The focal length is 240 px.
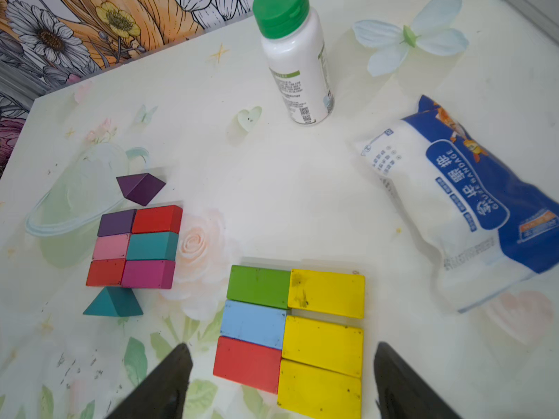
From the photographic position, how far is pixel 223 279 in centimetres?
23.9

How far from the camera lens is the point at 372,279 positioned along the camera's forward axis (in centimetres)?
19.0

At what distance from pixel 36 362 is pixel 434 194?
1.601ft

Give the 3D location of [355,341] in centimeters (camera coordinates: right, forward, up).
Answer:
(5.6, 16.9, -9.1)

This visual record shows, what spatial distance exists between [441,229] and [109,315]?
31.3 cm

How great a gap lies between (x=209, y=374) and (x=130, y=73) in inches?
18.86

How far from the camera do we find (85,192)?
37.6 cm

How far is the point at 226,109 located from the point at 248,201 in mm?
133

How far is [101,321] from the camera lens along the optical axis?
0.28 metres

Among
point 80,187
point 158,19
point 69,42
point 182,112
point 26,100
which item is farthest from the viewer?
point 26,100

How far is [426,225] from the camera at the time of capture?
0.16m

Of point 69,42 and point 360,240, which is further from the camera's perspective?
point 69,42

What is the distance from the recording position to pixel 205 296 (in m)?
0.24

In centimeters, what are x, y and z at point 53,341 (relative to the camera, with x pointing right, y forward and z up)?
(-29.6, 30.1, -16.1)

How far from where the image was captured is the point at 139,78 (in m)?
0.42

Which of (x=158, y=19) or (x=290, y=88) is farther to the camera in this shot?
(x=158, y=19)

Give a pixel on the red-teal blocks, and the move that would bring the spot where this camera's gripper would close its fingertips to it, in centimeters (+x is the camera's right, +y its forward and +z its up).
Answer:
(135, 247), offset (-17.3, 18.5, 1.2)

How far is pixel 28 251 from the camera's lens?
1.265ft
